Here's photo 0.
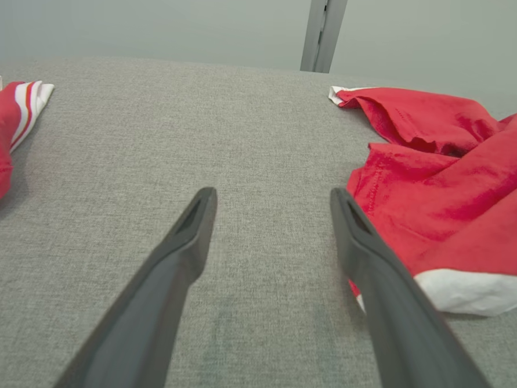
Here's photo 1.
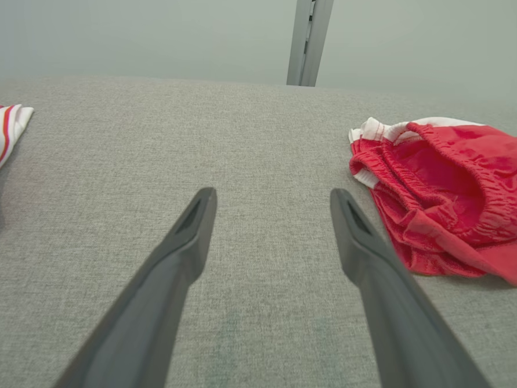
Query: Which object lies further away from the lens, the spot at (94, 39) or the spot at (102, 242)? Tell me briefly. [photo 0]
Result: That would be the spot at (94, 39).
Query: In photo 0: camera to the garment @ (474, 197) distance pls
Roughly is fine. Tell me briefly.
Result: 19 centimetres, roughly.
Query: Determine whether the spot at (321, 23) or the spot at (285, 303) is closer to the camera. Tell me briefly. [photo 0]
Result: The spot at (285, 303) is nearer.
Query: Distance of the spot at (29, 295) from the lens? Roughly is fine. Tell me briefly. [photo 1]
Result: 15 centimetres, roughly.
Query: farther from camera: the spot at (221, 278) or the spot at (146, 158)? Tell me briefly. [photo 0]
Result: The spot at (146, 158).
